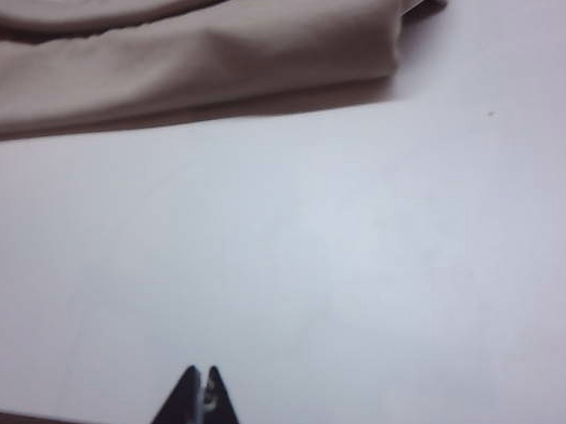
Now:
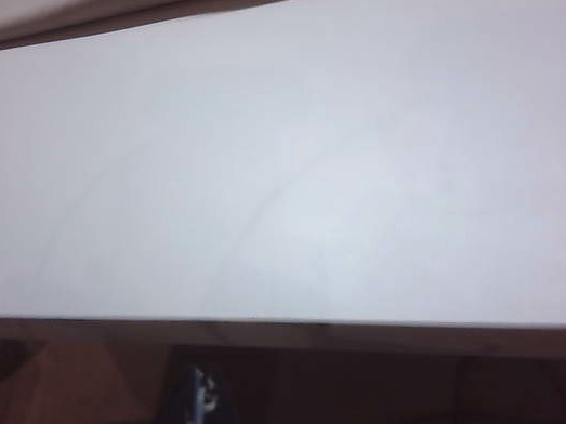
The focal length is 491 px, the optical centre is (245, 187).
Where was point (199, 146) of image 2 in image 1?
[243, 257]
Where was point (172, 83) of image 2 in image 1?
[218, 187]
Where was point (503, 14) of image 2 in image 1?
[538, 147]
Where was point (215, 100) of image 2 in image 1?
[259, 208]
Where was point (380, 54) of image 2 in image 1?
[418, 177]
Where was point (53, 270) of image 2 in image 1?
[103, 375]
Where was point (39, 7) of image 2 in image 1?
[97, 98]
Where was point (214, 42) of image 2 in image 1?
[259, 148]
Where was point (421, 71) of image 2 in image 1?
[458, 200]
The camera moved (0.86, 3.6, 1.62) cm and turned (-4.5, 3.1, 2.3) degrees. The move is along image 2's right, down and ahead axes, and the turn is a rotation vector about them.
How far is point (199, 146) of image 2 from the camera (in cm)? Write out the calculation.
In image 1: (243, 257)
Lens distortion: small
Without the rotation = (243, 257) rotated by (4.5, -3.1, -2.3) degrees = (219, 219)
Shift in y = 219 − 146 = 73 px
Pixels from centre = 219 − 187 = 32 px
Depth = (focal length × move down − pixels from centre × move ahead) / shift = (491 × 3.6 − 32 × 1.62) / 73 = (1767.6 − 51.84) / 73 = 1715.76 / 73 = 23.5 cm
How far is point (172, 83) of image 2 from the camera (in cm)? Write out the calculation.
In image 1: (218, 187)
Lens distortion: small
Without the rotation = (218, 187) rotated by (4.5, -3.1, -2.3) degrees = (190, 150)
Shift in y = 150 − 83 = 67 px
Pixels from centre = 150 − 187 = -37 px
Depth = (focal length × move down − pixels from centre × move ahead) / shift = (491 × 3.6 − (-37) × 1.62) / 67 = (1767.6 − (-59.94)) / 67 = 1827.54 / 67 = 27.3 cm
